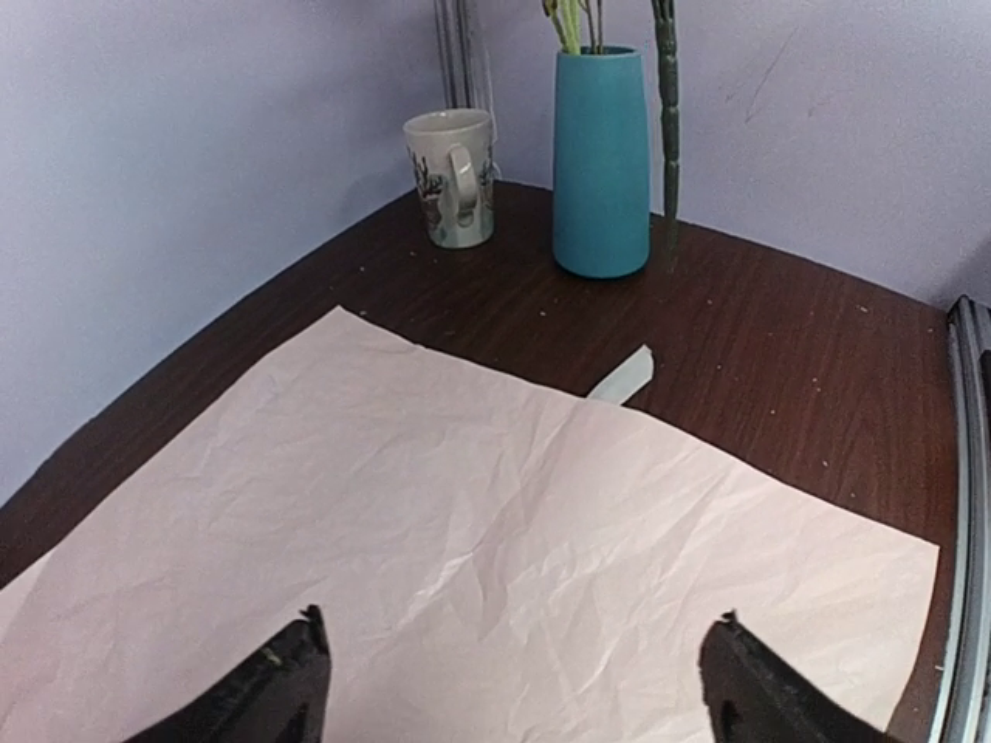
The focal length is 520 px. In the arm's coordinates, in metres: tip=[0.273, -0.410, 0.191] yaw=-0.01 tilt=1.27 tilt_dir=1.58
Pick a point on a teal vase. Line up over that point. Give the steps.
Teal vase: at (600, 99)
Going straight down, the gripper lands: below the picture
Offset right in the picture ≈ 0.069 m
Offset up in the picture ≈ 0.401 m
Picture right, in the arm's axes = (cos(yaw), sin(yaw)) = (cos(-0.01), sin(-0.01)) = (1.000, -0.010)
Picture up, in the arm's axes = (-sin(yaw), cos(yaw)) = (0.010, 1.000)
Move = offset right · picture right + offset up · picture up = 0.069 · (1.000, -0.010) + 0.401 · (0.010, 1.000) = (0.073, 0.400) m
Goal = tip + move = (0.273, -0.410) + (0.073, 0.400) = (0.346, -0.010) m
Distance to move = √(0.073² + 0.400²) = 0.407 m
Lined up already (within 0.02 m)? 0.407 ≥ 0.02, so no
